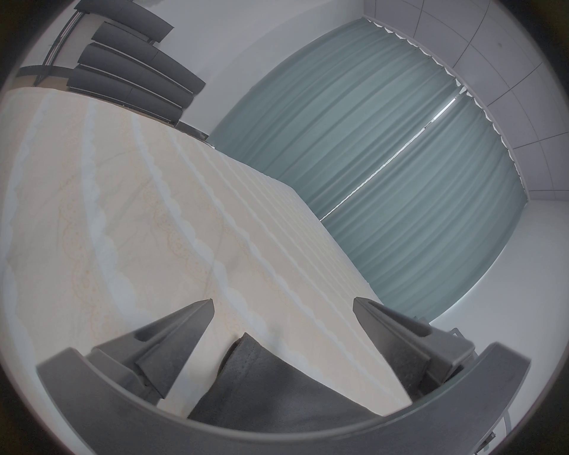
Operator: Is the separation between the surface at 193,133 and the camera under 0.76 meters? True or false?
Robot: False
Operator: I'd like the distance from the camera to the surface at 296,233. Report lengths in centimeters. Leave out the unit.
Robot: 41.1
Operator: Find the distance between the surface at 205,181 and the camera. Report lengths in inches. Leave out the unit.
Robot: 8.6
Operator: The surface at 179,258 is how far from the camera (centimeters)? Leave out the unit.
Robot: 10.8
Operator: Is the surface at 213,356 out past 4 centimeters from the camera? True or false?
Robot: True
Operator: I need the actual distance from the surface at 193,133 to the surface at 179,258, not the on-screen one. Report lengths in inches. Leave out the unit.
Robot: 77.3
